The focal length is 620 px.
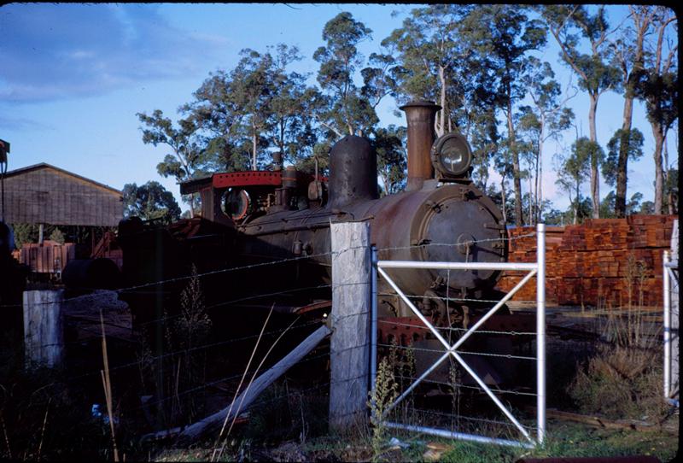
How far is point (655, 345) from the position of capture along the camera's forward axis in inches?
304

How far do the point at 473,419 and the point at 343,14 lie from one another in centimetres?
2964

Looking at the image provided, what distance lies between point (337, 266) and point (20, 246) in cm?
3589

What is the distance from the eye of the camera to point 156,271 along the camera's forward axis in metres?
9.57

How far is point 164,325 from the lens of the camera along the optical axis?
8906 millimetres

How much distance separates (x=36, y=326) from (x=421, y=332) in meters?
3.43

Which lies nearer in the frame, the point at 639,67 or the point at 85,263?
the point at 85,263

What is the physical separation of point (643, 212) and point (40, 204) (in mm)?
33177

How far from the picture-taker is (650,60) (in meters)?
27.6

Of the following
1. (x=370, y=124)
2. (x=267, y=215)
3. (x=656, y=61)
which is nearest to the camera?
(x=267, y=215)

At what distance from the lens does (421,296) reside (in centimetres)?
623

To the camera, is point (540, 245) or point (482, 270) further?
point (482, 270)

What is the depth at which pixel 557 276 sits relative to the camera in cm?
1723

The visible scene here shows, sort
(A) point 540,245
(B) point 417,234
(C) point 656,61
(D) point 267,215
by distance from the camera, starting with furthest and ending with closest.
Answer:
(C) point 656,61
(D) point 267,215
(B) point 417,234
(A) point 540,245

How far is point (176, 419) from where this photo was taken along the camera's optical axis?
497cm

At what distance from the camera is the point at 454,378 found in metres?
4.97

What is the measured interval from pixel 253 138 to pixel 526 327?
28454mm

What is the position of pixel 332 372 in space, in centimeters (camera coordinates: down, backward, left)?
(109, -481, 7)

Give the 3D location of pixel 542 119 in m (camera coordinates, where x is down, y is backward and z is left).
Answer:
(-6.13, -33.69, -10.97)

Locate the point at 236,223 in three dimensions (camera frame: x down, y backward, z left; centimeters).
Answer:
(-14, -1047, 177)

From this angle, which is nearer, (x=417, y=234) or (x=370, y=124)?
(x=417, y=234)

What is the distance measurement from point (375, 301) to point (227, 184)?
5.89 meters

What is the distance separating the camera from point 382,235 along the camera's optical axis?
711cm
